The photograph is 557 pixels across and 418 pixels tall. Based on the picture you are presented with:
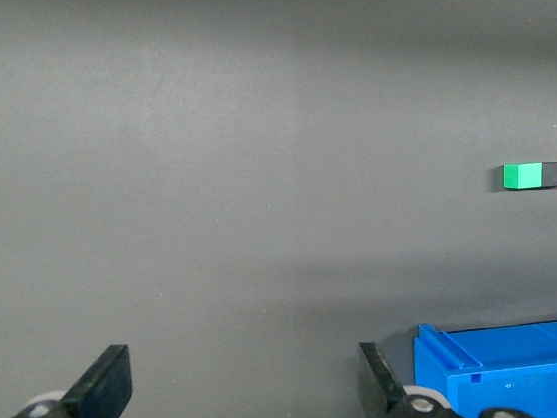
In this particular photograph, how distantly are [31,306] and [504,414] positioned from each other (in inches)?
25.63

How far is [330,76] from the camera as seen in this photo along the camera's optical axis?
56.6 cm

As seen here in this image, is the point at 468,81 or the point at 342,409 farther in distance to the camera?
the point at 342,409

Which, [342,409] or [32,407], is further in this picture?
[342,409]

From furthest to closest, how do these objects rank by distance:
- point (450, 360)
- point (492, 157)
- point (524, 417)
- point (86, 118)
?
point (492, 157) > point (86, 118) > point (450, 360) > point (524, 417)

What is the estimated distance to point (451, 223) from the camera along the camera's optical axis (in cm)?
60.3

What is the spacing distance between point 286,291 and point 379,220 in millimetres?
179

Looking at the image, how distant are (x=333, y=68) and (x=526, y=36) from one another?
28.7 centimetres

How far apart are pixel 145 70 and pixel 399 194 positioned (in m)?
0.411

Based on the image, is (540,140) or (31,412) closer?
(31,412)

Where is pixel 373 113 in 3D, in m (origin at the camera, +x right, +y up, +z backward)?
(0.138, 0.139, -0.576)

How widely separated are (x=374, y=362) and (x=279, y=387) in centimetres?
53.9

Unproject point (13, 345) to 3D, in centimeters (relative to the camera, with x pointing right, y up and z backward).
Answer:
(-41.0, -21.0, -57.8)

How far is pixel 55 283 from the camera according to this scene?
0.572 m

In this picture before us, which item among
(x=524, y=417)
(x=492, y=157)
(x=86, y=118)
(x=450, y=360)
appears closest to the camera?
(x=524, y=417)

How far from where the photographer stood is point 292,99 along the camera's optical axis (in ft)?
1.858

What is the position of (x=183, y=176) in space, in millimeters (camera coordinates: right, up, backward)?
(-139, 47, -568)

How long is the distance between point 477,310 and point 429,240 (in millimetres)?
145

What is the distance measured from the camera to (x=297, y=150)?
22.63 inches

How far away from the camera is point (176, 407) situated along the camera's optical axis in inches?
23.88

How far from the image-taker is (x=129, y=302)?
583 mm

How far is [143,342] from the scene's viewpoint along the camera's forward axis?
0.591 m

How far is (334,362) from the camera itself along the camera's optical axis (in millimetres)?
616
